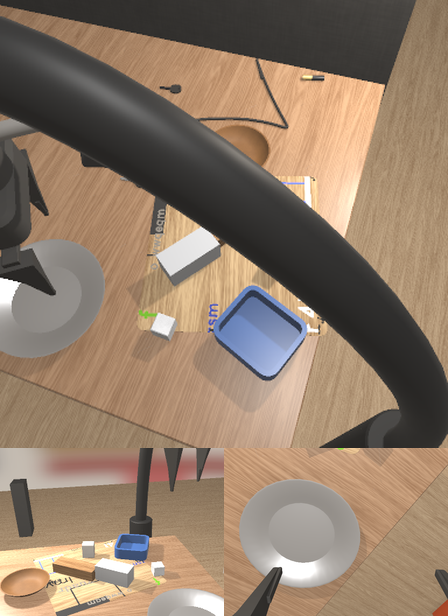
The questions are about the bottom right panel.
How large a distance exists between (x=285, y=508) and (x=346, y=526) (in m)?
0.103

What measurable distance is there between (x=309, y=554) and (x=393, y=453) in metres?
0.218

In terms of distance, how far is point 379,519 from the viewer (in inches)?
16.46

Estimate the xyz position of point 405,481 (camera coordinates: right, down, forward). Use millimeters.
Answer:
(110, -80, 391)

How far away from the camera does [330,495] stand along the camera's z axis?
0.384 meters

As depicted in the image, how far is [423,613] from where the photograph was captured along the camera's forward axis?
5.421 ft

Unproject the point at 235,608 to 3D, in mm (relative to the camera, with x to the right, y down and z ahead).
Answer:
(-198, 151, 500)

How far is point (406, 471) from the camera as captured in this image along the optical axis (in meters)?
0.385

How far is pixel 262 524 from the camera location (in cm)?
41.6

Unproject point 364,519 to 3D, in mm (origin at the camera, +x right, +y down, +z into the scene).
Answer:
(49, -20, 419)

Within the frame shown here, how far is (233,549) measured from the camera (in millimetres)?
445

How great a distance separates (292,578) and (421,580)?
1.273 metres

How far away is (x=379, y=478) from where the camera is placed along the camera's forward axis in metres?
0.390

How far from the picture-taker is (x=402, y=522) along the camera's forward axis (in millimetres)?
1382

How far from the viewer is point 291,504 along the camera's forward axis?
0.406 m

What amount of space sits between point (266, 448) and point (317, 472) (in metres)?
0.083

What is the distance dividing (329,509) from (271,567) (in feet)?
0.489

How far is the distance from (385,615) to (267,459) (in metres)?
1.512
